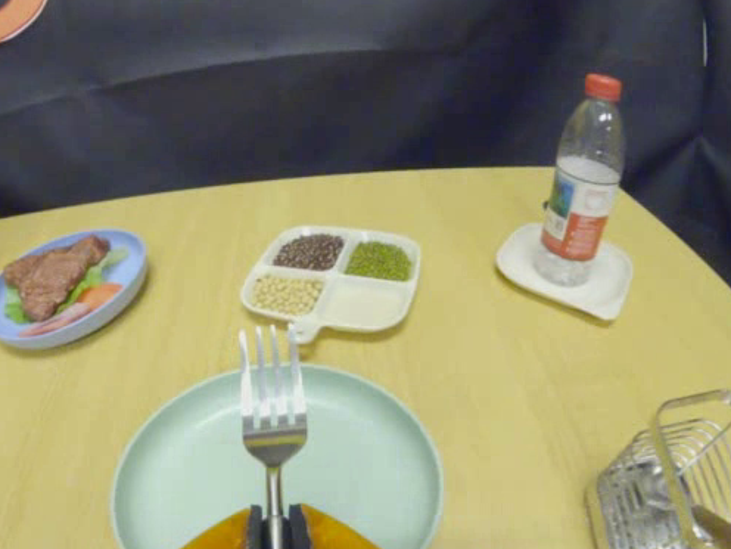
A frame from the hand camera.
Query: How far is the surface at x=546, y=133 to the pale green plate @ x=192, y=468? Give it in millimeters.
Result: Approximately 894 millimeters.
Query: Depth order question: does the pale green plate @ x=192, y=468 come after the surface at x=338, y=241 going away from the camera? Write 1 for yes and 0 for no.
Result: 0
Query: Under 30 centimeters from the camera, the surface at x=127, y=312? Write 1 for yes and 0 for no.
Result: 0
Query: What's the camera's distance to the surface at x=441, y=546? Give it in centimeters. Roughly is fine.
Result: The surface at x=441, y=546 sits about 24 centimeters away.
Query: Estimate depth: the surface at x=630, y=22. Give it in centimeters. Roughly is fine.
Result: About 70 centimeters from the camera.
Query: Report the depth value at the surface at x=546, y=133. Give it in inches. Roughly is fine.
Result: Somewhere near 34 inches.
